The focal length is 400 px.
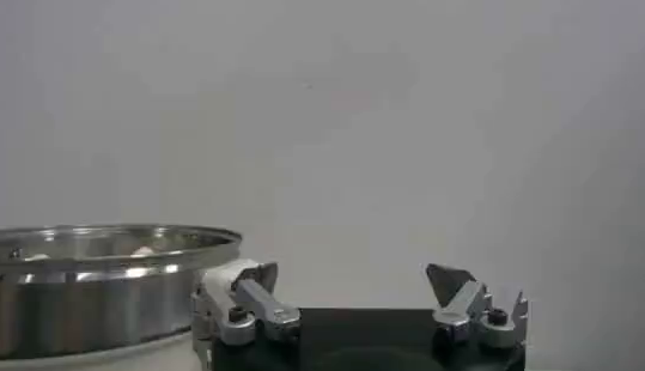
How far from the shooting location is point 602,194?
2.064 feet

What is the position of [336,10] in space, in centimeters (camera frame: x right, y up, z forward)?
(2.6, 30.5, 68.8)

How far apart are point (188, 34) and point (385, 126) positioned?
402 mm

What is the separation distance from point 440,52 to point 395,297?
0.424m

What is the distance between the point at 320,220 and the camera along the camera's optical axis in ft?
2.310

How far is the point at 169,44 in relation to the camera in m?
0.746

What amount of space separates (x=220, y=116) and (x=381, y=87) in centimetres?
29.6

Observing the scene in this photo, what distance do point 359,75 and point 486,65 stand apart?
213 millimetres

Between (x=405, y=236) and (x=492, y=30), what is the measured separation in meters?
0.373

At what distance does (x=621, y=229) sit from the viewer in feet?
2.056

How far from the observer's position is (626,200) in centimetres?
62.4

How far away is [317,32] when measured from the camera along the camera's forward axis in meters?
0.697

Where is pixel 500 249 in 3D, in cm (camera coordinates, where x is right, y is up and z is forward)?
(30.0, -10.7, 65.4)

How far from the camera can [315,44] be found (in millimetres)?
699

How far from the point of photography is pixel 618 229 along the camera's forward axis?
627mm

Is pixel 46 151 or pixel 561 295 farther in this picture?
pixel 46 151

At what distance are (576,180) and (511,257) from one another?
0.166 meters

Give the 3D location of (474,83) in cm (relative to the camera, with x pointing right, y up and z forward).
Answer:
(25.4, 17.1, 65.2)

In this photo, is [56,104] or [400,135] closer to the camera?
[400,135]

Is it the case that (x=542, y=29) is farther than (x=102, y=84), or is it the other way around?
(x=102, y=84)

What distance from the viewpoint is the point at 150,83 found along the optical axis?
758 mm
